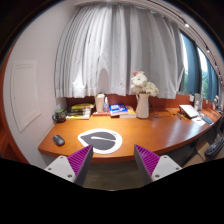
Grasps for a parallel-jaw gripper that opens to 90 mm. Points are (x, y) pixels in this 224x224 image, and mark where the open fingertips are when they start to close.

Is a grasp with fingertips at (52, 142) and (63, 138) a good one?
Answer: Yes

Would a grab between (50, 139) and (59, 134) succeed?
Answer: No

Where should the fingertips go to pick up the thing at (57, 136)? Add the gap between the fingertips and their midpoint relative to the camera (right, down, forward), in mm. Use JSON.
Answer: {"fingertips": [[55, 145], [63, 138]], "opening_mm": 79, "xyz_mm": [-316, 180, 432]}

